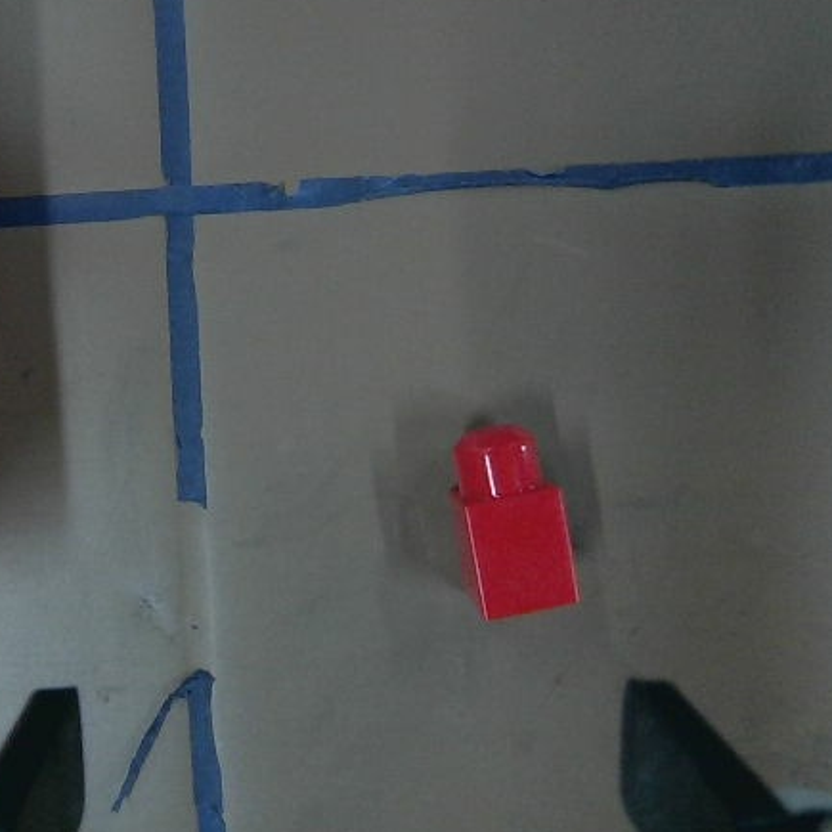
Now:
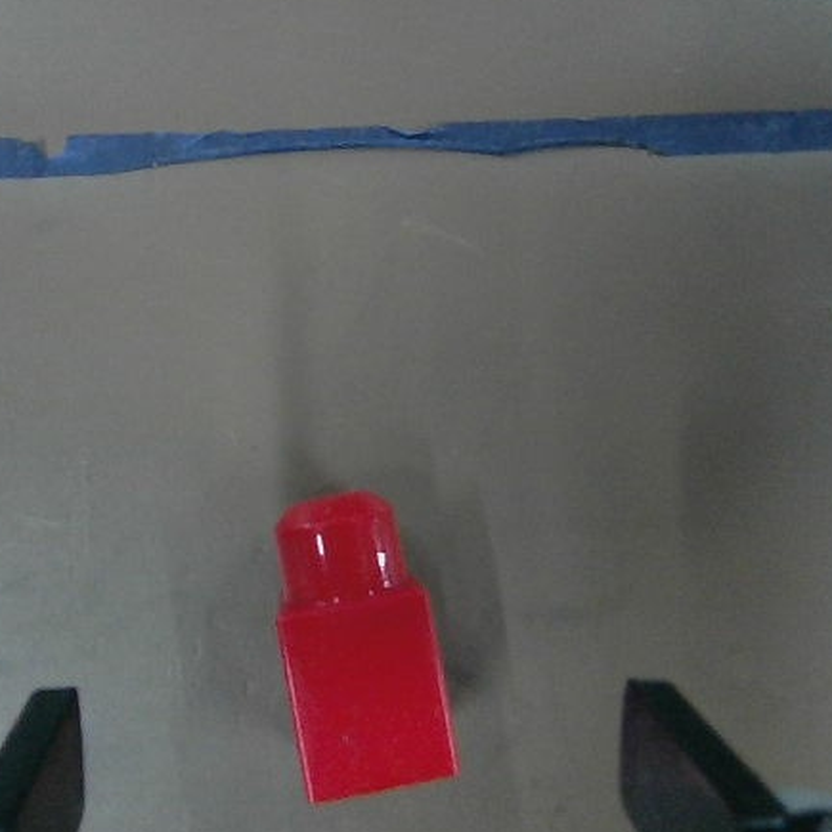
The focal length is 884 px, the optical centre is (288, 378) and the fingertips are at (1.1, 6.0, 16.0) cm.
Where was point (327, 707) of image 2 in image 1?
[495, 562]
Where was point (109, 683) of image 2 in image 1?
[335, 552]
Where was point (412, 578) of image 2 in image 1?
[547, 482]
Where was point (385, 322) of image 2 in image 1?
[523, 307]
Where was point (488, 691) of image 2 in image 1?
[589, 553]
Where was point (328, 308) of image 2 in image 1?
[483, 298]
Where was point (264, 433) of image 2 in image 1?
[439, 384]
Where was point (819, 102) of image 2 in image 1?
out of view
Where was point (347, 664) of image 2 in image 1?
[508, 536]
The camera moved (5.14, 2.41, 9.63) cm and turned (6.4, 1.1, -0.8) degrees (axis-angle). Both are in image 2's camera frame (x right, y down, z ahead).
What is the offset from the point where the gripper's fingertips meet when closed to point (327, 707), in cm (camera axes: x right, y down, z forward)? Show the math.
In image 1: (495, 562)
Lens distortion: small
Corrected for the turn = (495, 562) rotated by (-6.4, -1.1, 0.8) degrees = (480, 670)
Disparity in x = 480 - 327 = 153 px
Pixels from centre = 480 - 288 = 192 px
Depth = (focal length * move right - pixels from centre * move ahead) / disparity = (884 * 5.14 - 192 * 9.63) / 153 = (4543.76 - 1848.96) / 153 = 2694.8 / 153 = 17.6 cm
Right of the camera = (x - centre x) * depth / focal length = (327 - 288) * 17.6 / 884 = 0.8 cm
Down from the camera = (y - centre y) * depth / focal length = (707 - 378) * 17.6 / 884 = 6.6 cm
From the fingertips = (right, down, depth) - fingertips = (0.8, 6.6, 17.6) - (1.1, 6.0, 16.0) = (-0.3, 0.6, 1.6) cm
Between the fingers? no
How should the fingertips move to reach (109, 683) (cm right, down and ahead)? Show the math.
In image 1: (335, 552)
Lens distortion: small
Corrected for the turn = (335, 552) rotated by (-6.4, -1.1, 0.8) degrees = (316, 658)
Disparity in x = 316 - 109 = 207 px
Pixels from centre = 316 - 288 = 28 px
Depth = (focal length * move right - pixels from centre * move ahead) / disparity = (884 * 5.14 - 28 * 9.63) / 207 = (4543.76 - 269.64) / 207 = 4274.12 / 207 = 20.6 cm
Right of the camera = (x - centre x) * depth / focal length = (109 - 288) * 20.6 / 884 = -4.2 cm
Down from the camera = (y - centre y) * depth / focal length = (683 - 378) * 20.6 / 884 = 7.1 cm
From the fingertips = (right, down, depth) - fingertips = (-4.2, 7.1, 20.6) - (1.1, 6.0, 16.0) = (-5.3, 1.1, 4.6) cm
Between the fingers? no
